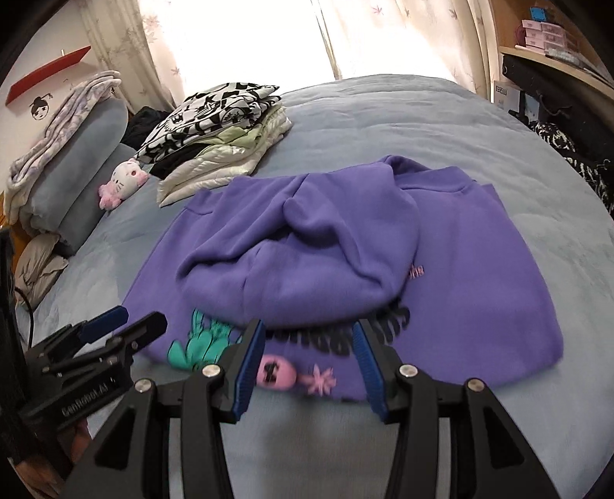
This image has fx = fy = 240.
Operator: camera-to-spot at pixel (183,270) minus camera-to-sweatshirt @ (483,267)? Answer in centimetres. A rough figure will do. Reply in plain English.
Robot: 4 cm, approximately.
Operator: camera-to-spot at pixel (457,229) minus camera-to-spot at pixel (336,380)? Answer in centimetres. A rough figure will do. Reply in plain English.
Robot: 6 cm, approximately.
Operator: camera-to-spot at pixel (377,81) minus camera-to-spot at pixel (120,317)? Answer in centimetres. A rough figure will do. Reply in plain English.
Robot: 65 cm, approximately.
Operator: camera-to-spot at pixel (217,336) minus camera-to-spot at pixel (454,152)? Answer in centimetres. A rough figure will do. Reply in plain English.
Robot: -16 cm, approximately.
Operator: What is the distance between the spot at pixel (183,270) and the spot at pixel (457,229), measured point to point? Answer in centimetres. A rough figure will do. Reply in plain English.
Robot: About 29 cm, straight-line.
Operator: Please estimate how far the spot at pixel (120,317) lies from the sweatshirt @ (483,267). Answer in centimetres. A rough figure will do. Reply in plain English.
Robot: It's about 35 cm.
